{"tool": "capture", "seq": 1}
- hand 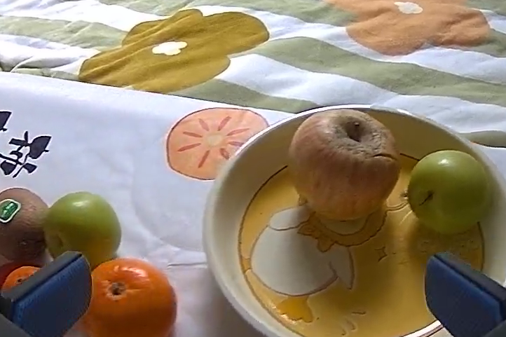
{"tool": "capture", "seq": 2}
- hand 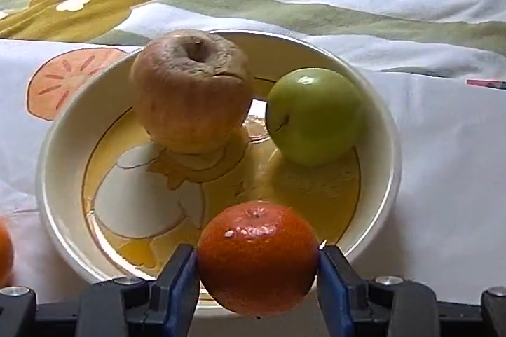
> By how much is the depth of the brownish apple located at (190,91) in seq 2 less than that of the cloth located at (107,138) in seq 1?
165 mm.
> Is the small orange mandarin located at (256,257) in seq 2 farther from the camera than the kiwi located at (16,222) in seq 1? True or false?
False.
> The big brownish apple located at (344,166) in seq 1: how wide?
68 mm.
